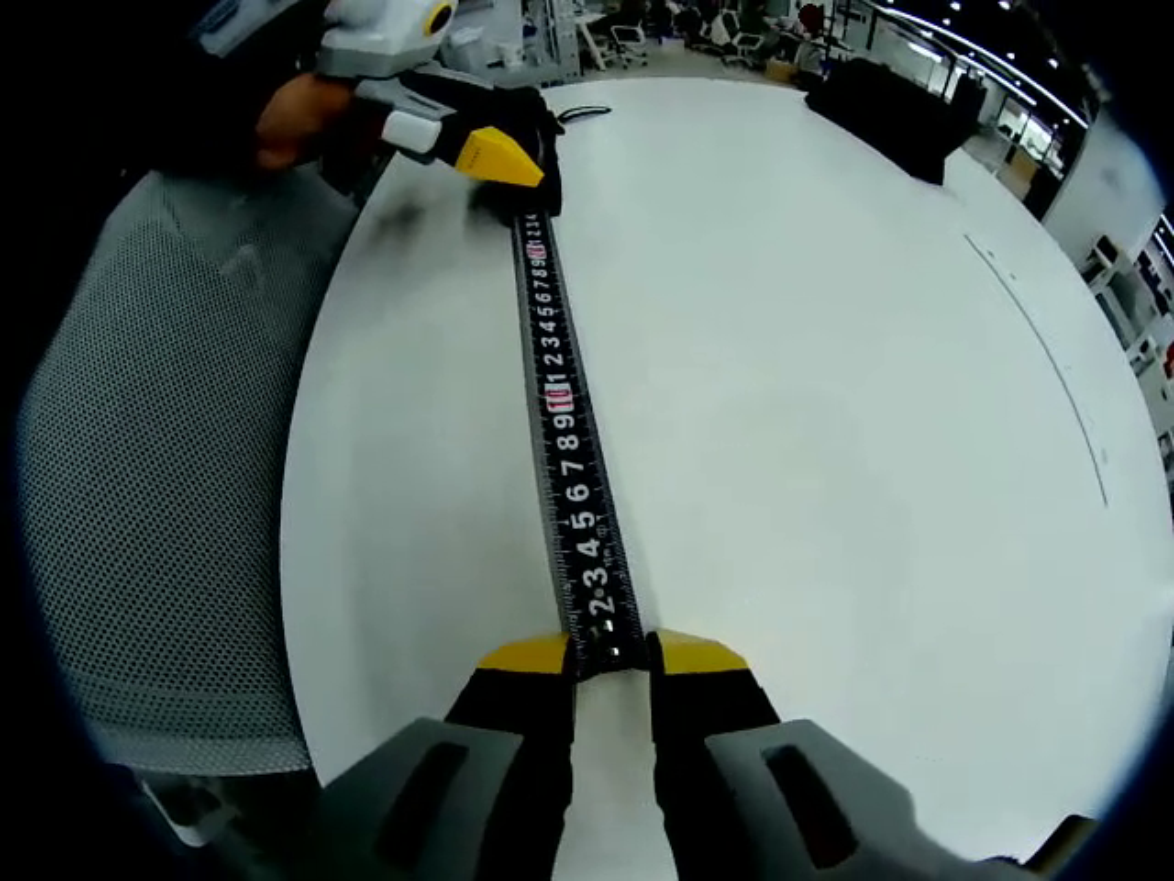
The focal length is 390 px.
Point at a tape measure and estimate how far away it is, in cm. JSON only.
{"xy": [584, 546], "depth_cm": 12.6}
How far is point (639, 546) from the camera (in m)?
0.139
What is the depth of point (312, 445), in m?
0.166
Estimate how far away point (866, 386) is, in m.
0.159
